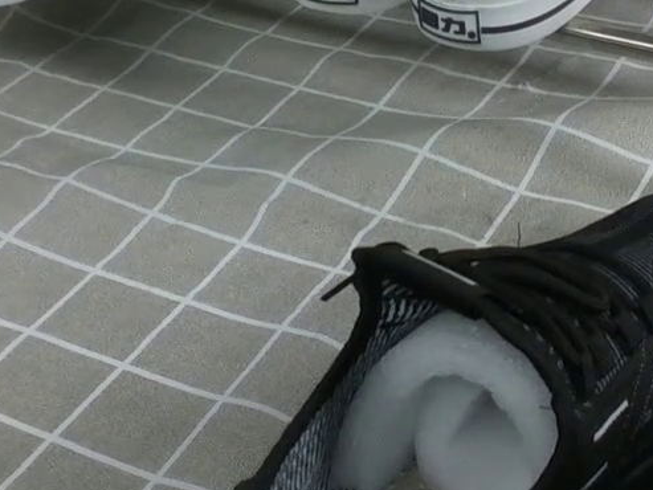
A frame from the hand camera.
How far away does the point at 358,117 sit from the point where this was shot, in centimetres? About 59.6 cm.
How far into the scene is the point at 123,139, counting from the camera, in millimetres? About 610 mm.
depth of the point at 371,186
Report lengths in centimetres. About 54.9 cm.
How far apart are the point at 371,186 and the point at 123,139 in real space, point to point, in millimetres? About 138 mm.
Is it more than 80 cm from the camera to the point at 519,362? No.
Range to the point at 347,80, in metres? About 0.623 m.
